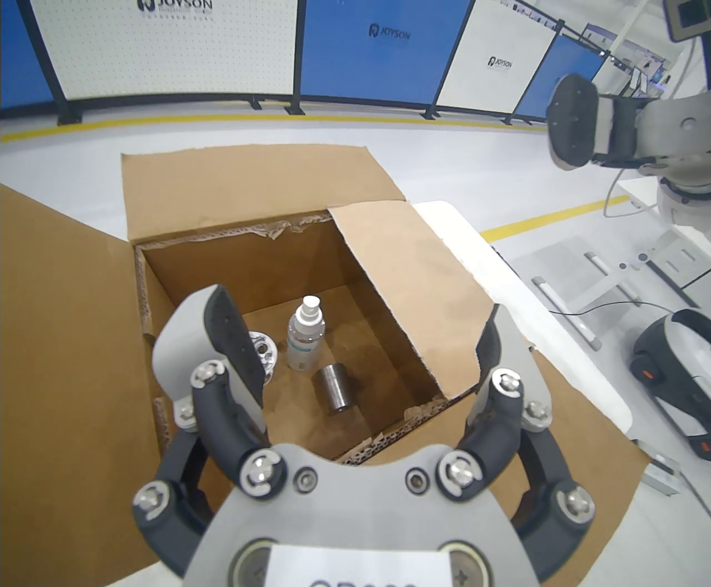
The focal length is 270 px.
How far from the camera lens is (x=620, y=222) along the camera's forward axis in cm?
235.9

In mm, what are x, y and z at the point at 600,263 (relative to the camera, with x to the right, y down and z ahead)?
(1685, -211, 1789)

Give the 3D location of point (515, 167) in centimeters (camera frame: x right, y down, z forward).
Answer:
(147.4, -121.5, 248.3)

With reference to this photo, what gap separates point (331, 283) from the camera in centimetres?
42.3

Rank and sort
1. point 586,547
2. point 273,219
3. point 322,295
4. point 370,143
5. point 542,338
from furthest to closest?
point 370,143, point 542,338, point 322,295, point 273,219, point 586,547

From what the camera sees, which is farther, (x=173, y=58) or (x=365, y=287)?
(x=173, y=58)

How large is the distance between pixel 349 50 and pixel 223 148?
2325 millimetres

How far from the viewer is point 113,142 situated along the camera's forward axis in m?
1.414

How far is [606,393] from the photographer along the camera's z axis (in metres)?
0.443

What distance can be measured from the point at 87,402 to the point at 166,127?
84.53 inches

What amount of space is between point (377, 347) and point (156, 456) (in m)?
0.285

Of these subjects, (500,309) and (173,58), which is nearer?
(500,309)

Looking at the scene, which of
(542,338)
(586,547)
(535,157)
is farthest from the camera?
(535,157)

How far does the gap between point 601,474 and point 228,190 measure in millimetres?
408

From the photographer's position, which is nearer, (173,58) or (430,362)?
(430,362)

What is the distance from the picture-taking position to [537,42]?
2.489 m

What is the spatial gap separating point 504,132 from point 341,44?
7.034ft

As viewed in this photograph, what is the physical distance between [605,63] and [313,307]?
5.310m

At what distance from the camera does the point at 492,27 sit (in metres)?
2.202

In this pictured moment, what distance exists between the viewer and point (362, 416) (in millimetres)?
331

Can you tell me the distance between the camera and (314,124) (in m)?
2.050

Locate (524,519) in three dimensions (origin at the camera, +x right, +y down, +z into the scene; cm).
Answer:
(4.1, 5.8, 6.3)

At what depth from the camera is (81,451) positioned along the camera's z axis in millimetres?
107
